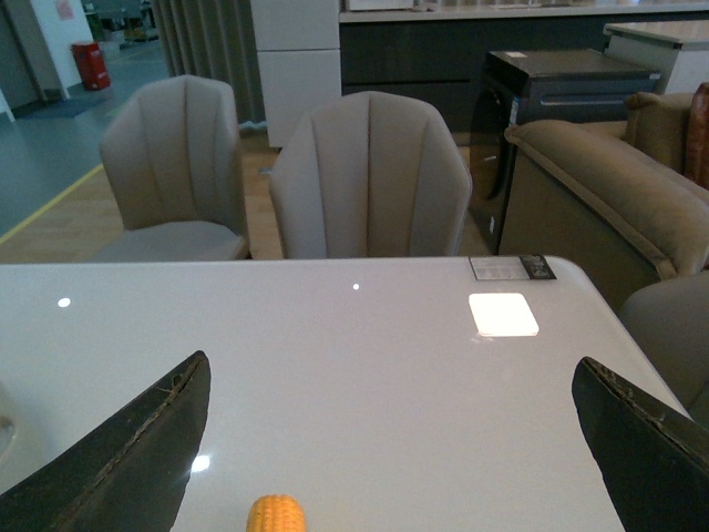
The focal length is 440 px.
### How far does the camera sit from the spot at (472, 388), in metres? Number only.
0.567

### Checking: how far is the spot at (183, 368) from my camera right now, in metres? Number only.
0.090

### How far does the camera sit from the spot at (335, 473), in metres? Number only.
0.462

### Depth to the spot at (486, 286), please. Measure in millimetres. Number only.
766

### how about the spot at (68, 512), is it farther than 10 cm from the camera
No

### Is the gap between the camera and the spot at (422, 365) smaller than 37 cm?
No

